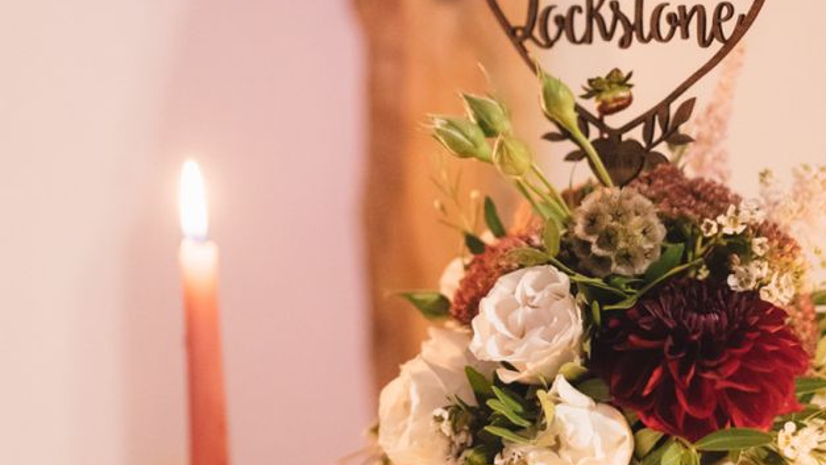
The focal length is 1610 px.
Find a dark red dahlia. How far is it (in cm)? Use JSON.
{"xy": [701, 360], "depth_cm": 54.5}
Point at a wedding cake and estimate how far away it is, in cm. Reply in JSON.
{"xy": [634, 345], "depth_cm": 55.4}
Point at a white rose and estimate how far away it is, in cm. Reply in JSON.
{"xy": [423, 401], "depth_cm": 57.1}
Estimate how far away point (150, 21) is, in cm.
73.2
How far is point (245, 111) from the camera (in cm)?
75.8
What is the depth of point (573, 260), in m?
0.588
